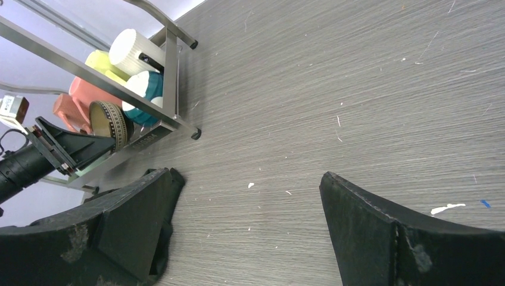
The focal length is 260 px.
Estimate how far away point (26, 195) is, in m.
0.681
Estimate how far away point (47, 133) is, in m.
0.413
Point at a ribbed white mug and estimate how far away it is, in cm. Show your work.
Position in the image: (132, 44)
Endpoints: (127, 73), (149, 39)
Size in pixels = sqrt((149 - 127)**2 + (73 - 39)**2) = 40 px
Actual size ~ 8.1 cm
Depth = focal length * actual size / size in pixels = 260 * 8.1 / 40 = 52.6 cm
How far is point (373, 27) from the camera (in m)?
0.349
